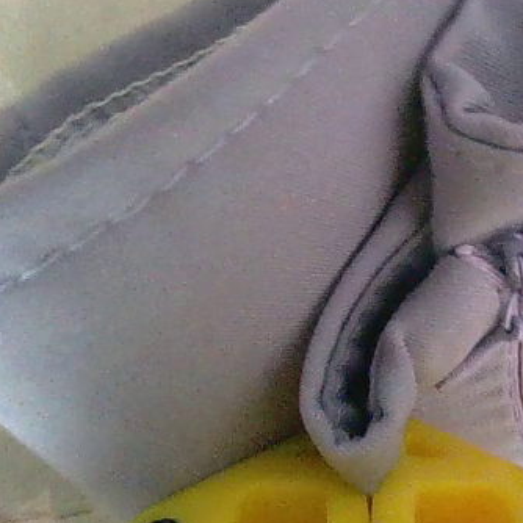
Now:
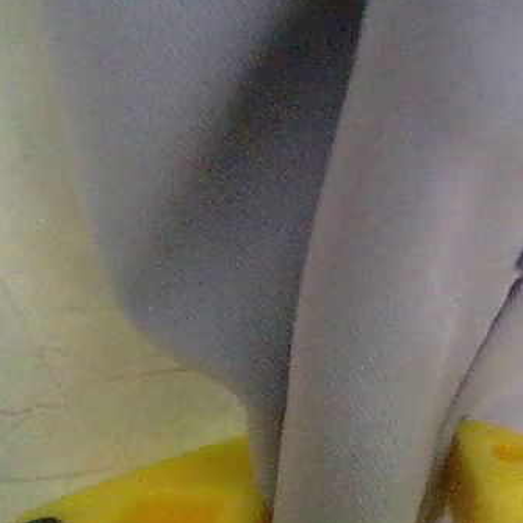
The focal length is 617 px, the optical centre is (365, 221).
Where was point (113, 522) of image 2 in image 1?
on the gripper
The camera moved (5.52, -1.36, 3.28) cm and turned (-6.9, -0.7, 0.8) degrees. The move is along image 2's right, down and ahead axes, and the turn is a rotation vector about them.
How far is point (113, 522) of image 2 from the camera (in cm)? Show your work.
Same point in image 1: it moves with the camera, so can't triangulate
Depth by eye ≈ 6.3 cm
